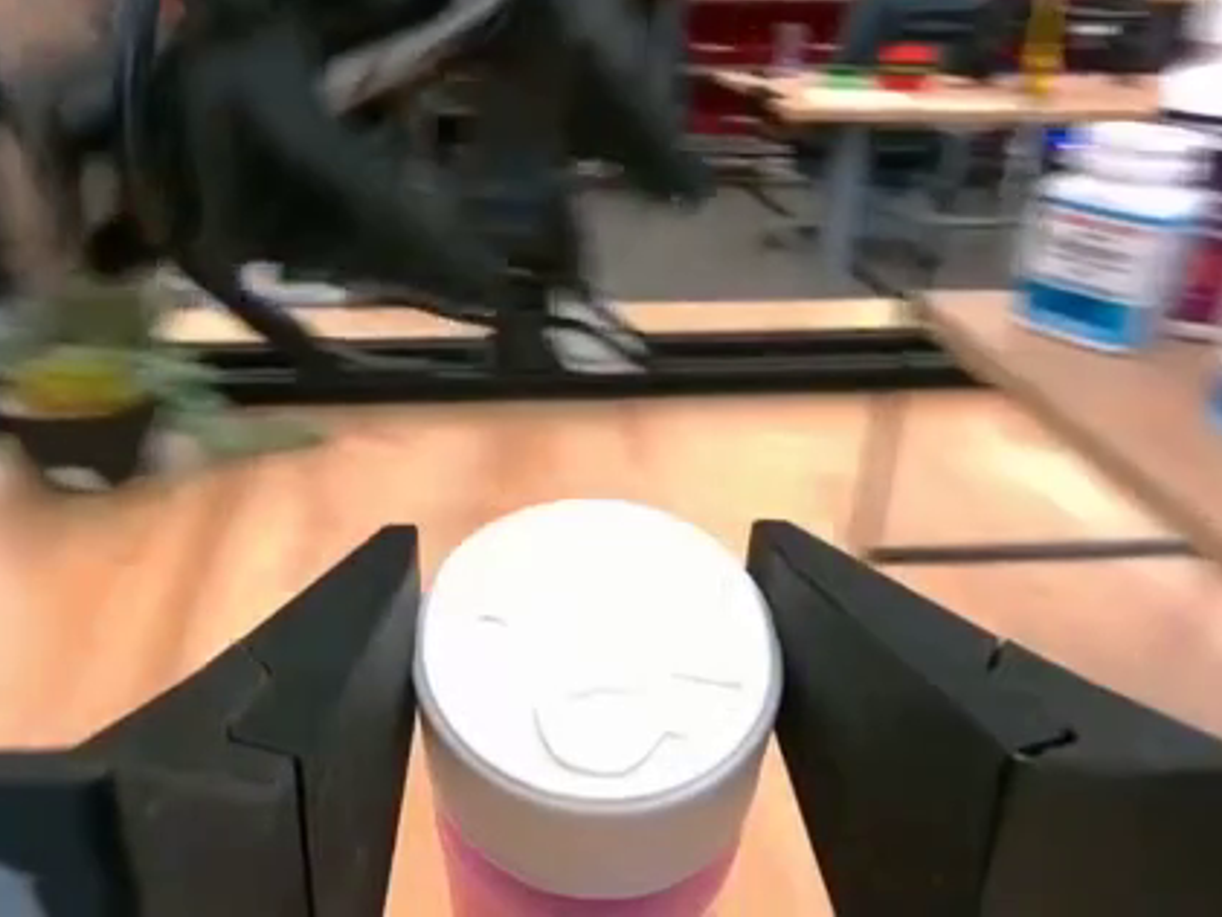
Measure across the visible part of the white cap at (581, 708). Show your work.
Real span ~ 3.3 cm
Edge pixels: (419, 708), (776, 708)
Apparent span = 776 - 419 = 357 px
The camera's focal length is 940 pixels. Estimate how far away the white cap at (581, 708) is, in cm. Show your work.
Depth = focal length * real span / apparent span = 940 * 3.3 / 357 = 8.7 cm
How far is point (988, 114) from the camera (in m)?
2.217
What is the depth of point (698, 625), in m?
0.092
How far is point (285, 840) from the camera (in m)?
0.059
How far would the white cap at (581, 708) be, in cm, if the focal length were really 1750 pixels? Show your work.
Depth = focal length * real span / apparent span = 1750 * 3.3 / 357 = 16.2 cm
